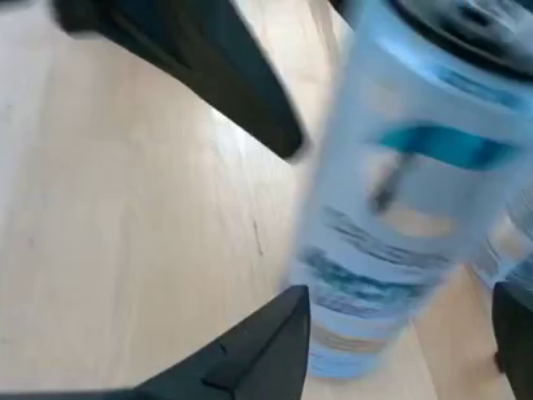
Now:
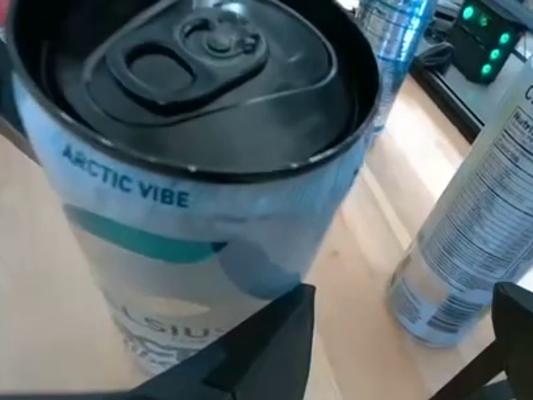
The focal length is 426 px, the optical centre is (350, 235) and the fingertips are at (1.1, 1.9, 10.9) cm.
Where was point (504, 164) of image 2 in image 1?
out of view
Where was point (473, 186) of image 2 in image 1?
out of view
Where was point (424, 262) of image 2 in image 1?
[509, 219]
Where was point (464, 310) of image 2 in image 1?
out of view
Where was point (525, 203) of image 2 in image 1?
out of view
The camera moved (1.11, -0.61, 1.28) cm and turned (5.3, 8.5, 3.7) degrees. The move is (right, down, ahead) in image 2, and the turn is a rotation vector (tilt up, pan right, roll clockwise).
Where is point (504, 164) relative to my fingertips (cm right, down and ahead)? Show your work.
Same point in image 1: out of view, so can't triangulate
Depth by eye ≈ 17.8 cm
Right of the camera = (x - centre x) · depth / focal length = (504 - 350) · 17.8 / 426 = 6.4 cm
Down from the camera = (y - centre y) · depth / focal length = (164 - 235) · 17.8 / 426 = -3.0 cm
From the fingertips = (right, down, depth) - fingertips = (6.4, -3.0, 17.8) - (1.1, 1.9, 10.9) = (5.3, -4.9, 6.9) cm
If I closed now, would that point be between the fingertips? no
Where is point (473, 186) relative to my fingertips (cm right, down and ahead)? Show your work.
Same point in image 1: out of view, so can't triangulate
Depth by eye ≈ 19.3 cm
Right of the camera = (x - centre x) · depth / focal length = (473 - 350) · 19.3 / 426 = 5.6 cm
Down from the camera = (y - centre y) · depth / focal length = (186 - 235) · 19.3 / 426 = -2.2 cm
From the fingertips = (right, down, depth) - fingertips = (5.6, -2.2, 19.3) - (1.1, 1.9, 10.9) = (4.5, -4.1, 8.4) cm
If I closed now, would that point be between the fingertips? no
